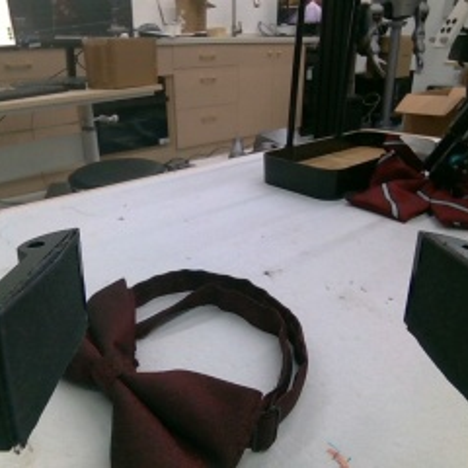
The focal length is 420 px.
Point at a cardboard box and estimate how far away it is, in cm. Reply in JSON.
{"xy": [119, 57], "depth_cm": 157.4}
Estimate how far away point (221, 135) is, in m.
3.177
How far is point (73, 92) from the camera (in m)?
1.528
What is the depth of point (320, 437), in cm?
15.9
